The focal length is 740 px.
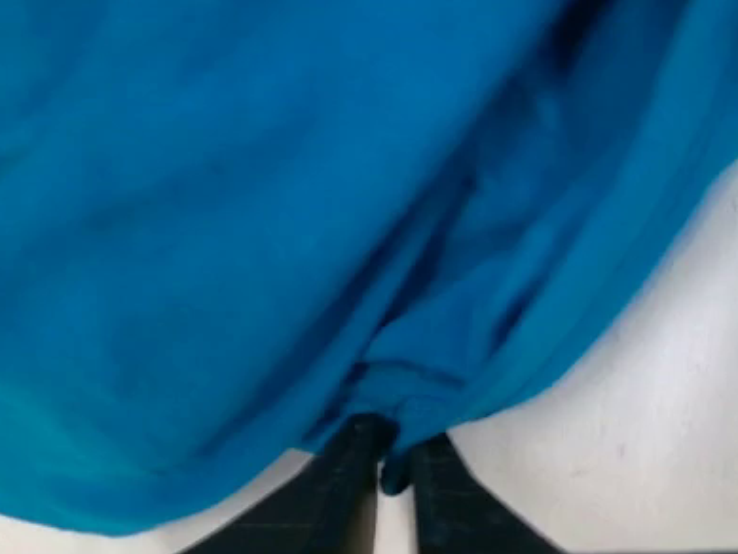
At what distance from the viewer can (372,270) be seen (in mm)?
140

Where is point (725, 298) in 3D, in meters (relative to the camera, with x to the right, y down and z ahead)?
(0.066, 0.004, 0.133)

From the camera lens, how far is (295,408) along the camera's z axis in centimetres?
15.0

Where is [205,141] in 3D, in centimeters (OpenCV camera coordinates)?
(-2.6, -2.2, 12.5)

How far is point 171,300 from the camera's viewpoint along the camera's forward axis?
5.24 inches

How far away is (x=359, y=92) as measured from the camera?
12.2 cm

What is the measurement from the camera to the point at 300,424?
0.152 metres

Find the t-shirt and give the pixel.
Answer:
(190, 171)

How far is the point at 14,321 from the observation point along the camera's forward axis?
13.3cm

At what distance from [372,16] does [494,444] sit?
3.45 inches

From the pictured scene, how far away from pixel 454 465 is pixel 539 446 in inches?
1.87

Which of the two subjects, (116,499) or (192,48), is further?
(116,499)

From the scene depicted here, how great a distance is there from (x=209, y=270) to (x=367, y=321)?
0.031m

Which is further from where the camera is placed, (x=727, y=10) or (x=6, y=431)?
(x=6, y=431)

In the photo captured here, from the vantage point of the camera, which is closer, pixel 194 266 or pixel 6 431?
pixel 194 266

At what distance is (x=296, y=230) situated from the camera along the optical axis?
129mm

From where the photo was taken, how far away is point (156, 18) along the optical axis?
119mm

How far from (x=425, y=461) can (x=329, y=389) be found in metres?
0.041
